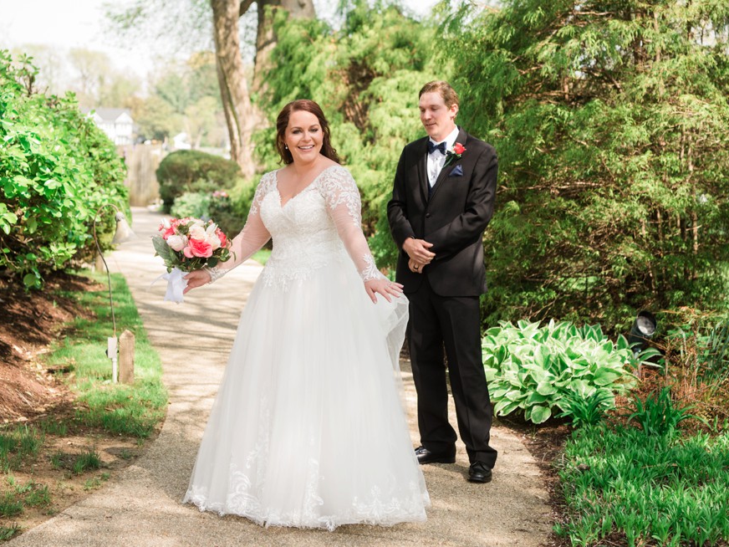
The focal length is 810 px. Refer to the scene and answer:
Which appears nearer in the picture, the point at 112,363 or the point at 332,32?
the point at 112,363

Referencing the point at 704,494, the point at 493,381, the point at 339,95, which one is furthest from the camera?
the point at 339,95

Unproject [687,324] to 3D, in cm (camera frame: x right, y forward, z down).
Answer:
(236, 590, 37)

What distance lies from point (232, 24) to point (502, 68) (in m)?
16.4

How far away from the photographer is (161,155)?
3688 cm

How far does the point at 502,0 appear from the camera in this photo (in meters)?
7.01

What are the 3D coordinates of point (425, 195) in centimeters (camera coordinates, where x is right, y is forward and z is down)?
(34, 458, -44)

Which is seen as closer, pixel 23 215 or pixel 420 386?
pixel 420 386

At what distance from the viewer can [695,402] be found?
5150 millimetres

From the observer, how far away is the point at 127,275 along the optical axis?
12649mm

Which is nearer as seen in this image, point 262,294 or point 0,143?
point 262,294

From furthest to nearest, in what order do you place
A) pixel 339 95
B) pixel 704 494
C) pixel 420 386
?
1. pixel 339 95
2. pixel 420 386
3. pixel 704 494

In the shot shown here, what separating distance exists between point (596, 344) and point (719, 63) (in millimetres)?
2769

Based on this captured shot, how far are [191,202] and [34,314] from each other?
14.8 metres

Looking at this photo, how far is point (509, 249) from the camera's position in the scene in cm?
708

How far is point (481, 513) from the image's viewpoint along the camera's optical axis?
3998 millimetres

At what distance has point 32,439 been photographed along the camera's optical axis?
470 centimetres

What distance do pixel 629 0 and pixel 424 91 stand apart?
3122 millimetres

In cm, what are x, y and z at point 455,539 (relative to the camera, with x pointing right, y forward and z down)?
(41, 367, 121)

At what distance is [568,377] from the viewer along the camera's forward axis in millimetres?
5395

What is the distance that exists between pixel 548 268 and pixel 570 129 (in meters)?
1.28

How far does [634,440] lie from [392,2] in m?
11.7

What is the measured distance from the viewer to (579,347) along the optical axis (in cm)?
569
